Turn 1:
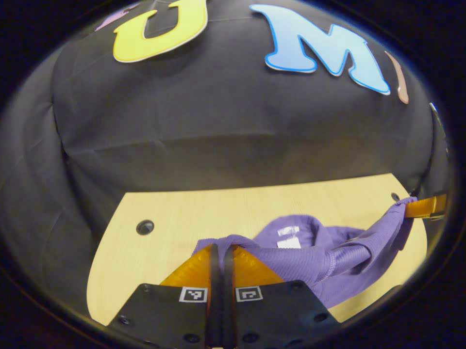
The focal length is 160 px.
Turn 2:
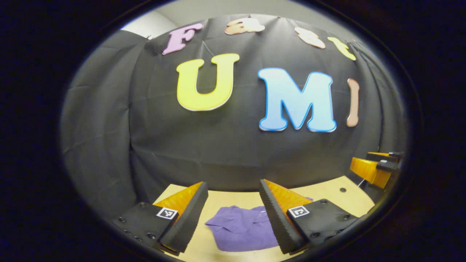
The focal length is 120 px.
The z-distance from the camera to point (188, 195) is three inches.
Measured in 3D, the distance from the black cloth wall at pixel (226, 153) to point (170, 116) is fifteen inches.
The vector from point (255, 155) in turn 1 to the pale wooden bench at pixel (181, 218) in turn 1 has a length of eleven inches.
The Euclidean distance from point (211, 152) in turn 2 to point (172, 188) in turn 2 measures fifteen inches.
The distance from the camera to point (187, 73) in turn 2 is twenty-one inches.
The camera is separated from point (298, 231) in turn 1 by thirteen inches.
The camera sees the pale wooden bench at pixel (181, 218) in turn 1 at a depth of sixteen inches.
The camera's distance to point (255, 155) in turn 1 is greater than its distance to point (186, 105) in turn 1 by three inches.
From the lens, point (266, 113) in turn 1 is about thirteen inches away.
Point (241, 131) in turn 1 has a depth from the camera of fifteen inches.
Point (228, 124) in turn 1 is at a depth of fifteen inches.
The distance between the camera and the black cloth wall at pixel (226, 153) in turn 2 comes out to twenty-one inches.
